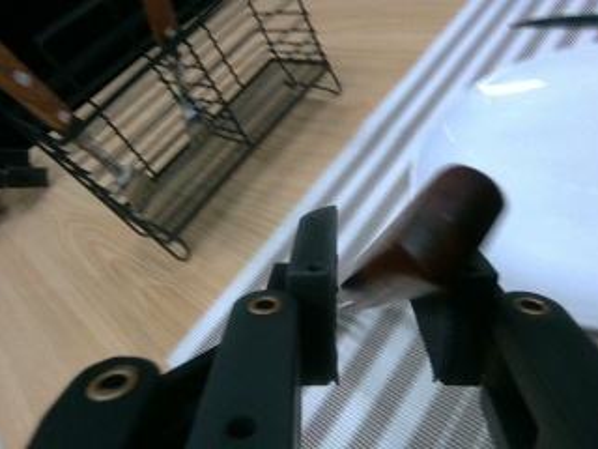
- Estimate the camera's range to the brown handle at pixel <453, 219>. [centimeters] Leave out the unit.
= 6
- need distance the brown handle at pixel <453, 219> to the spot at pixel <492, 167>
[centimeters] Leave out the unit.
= 21
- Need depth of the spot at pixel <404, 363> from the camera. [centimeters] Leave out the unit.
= 20
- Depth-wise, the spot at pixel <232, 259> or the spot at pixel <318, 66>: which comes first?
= spot at pixel <232, 259>
